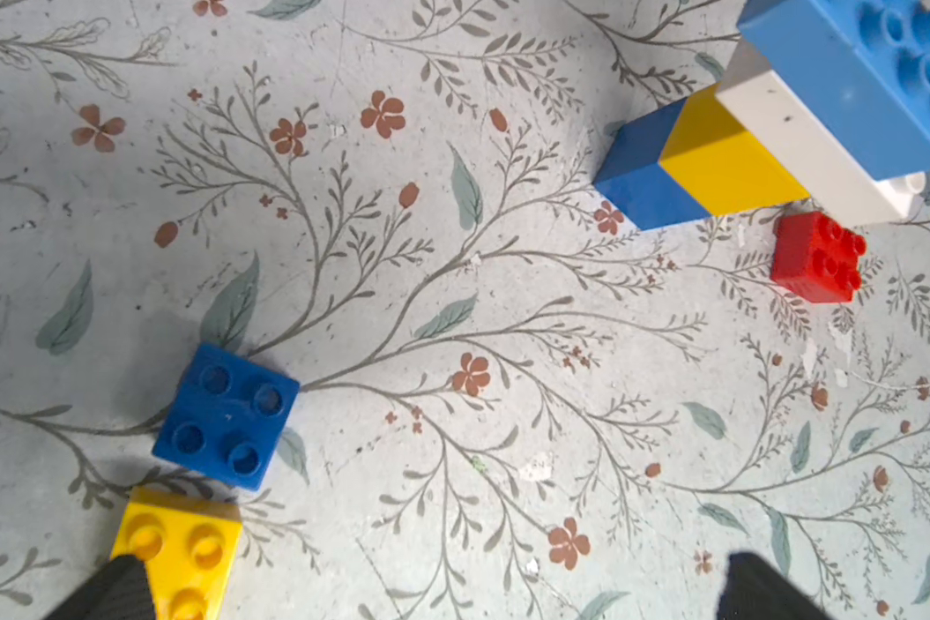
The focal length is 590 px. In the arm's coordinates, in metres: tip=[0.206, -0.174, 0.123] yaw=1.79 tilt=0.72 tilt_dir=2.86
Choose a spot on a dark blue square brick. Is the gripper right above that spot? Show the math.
Dark blue square brick: pixel (227, 415)
Going straight down, the gripper lands at: (299, 460)
Offset right in the picture ≈ -0.025 m
Offset up in the picture ≈ 0.016 m
Picture right, in the arm's axes = (cos(yaw), sin(yaw)) = (cos(1.79), sin(1.79)) = (-0.217, 0.976)
Picture up, in the arm's axes = (-sin(yaw), cos(yaw)) = (-0.976, -0.217)
Move = offset right × picture right + offset up × picture up = -0.025 × (-0.217, 0.976) + 0.016 × (-0.976, -0.217) = (-0.010, -0.028) m
Goal = tip + move = (0.206, -0.174) + (-0.010, -0.028) = (0.196, -0.202) m
Distance to move = √((-0.010)² + (-0.028)²) = 0.030 m
Lined up (within 0.02 m)? 0.030 ≥ 0.02, so no
